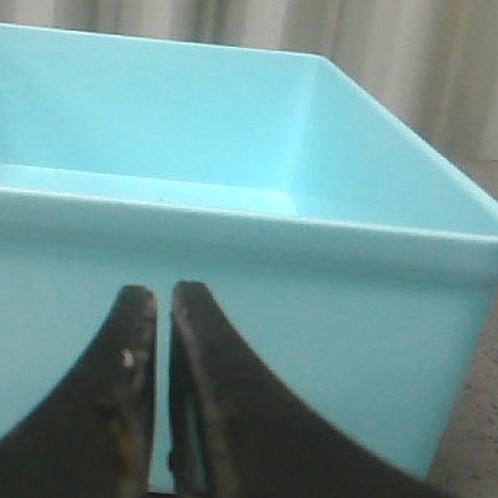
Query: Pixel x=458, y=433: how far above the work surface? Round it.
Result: 0 cm
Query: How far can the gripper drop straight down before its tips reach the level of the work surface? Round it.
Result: 11 cm
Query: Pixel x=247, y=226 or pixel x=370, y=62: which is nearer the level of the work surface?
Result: pixel x=370, y=62
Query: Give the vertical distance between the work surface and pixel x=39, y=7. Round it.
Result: 10 cm
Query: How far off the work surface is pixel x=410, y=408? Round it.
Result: 5 cm
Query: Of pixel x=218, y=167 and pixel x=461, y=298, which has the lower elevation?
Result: pixel x=218, y=167
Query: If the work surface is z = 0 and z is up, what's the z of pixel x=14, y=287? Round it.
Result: 8 cm
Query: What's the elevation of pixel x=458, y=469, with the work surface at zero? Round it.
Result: 0 cm
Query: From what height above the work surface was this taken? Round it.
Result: 18 cm
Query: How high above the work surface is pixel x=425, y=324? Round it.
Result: 8 cm
